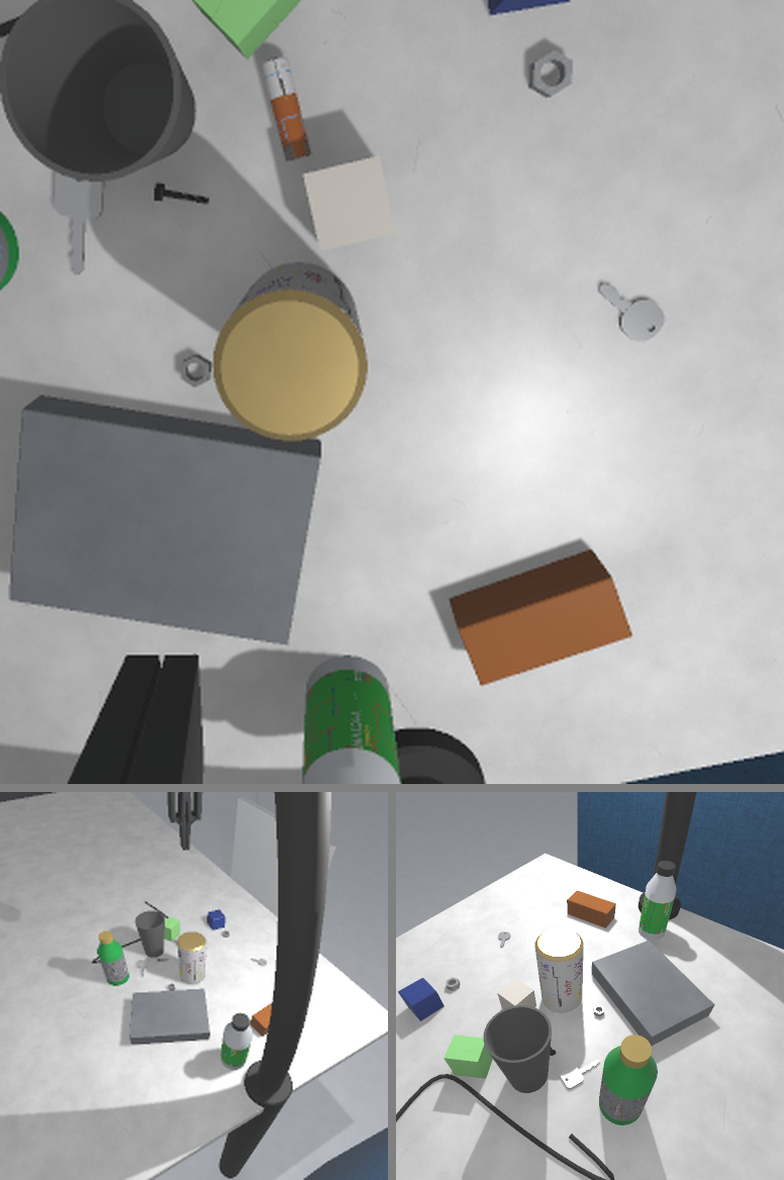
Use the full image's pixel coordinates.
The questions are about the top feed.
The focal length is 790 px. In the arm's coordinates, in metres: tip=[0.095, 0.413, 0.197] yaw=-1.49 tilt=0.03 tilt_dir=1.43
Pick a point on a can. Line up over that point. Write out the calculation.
Can: pixel (293, 353)
Spot straight below the gripper: (265, 380)
Offset right in the picture ≈ 0.011 m
Offset up in the picture ≈ 0.011 m
Picture right, in the arm's axes = (cos(yaw), sin(yaw)) = (cos(-1.49), sin(-1.49)) = (0.081, -0.997)
Picture up, in the arm's axes = (-sin(yaw), cos(yaw)) = (0.997, 0.081)
Move = offset right · picture right + offset up · picture up = 0.011 · (0.081, -0.997) + 0.011 · (0.997, 0.081) = (0.012, -0.010) m
New position = tip + move = (0.095, 0.413) + (0.012, -0.010) = (0.107, 0.403) m
Distance to move = √(0.012² + (-0.010)²) = 0.016 m
Lined up to begin with (within 0.02 m)? 0.016 < 0.02, so yes
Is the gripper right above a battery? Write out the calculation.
Battery: pixel (286, 108)
Spot straight below the gripper: (265, 380)
Offset right in the picture ≈ 0.006 m
Offset up in the picture ≈ 0.118 m
Picture right, in the arm's axes = (cos(yaw), sin(yaw)) = (cos(-1.49), sin(-1.49)) = (0.081, -0.997)
Picture up, in the arm's axes = (-sin(yaw), cos(yaw)) = (0.997, 0.081)
Move = offset right · picture right + offset up · picture up = 0.006 · (0.081, -0.997) + 0.118 · (0.997, 0.081) = (0.118, 0.004) m
New position = tip + move = (0.095, 0.413) + (0.118, 0.004) = (0.213, 0.417) m
Distance to move = √(0.118² + 0.004²) = 0.118 m
Lined up (within 0.02 m)? 0.118 ≥ 0.02, so no
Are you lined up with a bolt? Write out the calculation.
Bolt: pixel (176, 196)
Spot straight below the gripper: (265, 380)
Offset right in the picture ≈ -0.056 m
Offset up in the picture ≈ 0.075 m
Picture right, in the arm's axes = (cos(yaw), sin(yaw)) = (cos(-1.49), sin(-1.49)) = (0.081, -0.997)
Picture up, in the arm's axes = (-sin(yaw), cos(yaw)) = (0.997, 0.081)
Move = offset right · picture right + offset up · picture up = -0.056 · (0.081, -0.997) + 0.075 · (0.997, 0.081) = (0.070, 0.062) m
New position = tip + move = (0.095, 0.413) + (0.070, 0.062) = (0.165, 0.475) m
Distance to move = √(0.070² + 0.062²) = 0.094 m
Lined up (within 0.02 m)? 0.094 ≥ 0.02, so no
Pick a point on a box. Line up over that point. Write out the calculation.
Box: pixel (161, 518)
Spot straight below the gripper: (265, 380)
Offset right in the picture ≈ -0.070 m
Offset up in the picture ≈ -0.105 m
Picture right, in the arm's axes = (cos(yaw), sin(yaw)) = (cos(-1.49), sin(-1.49)) = (0.081, -0.997)
Picture up, in the arm's axes = (-sin(yaw), cos(yaw)) = (0.997, 0.081)
Move = offset right · picture right + offset up · picture up = -0.070 · (0.081, -0.997) + (-0.105) · (0.997, 0.081) = (-0.110, 0.061) m
New position = tip + move = (0.095, 0.413) + (-0.110, 0.061) = (-0.015, 0.474) m
Distance to move = √((-0.110)² + 0.061²) = 0.126 m
Lined up to begin with (within 0.02 m)? 0.126 ≥ 0.02, so no
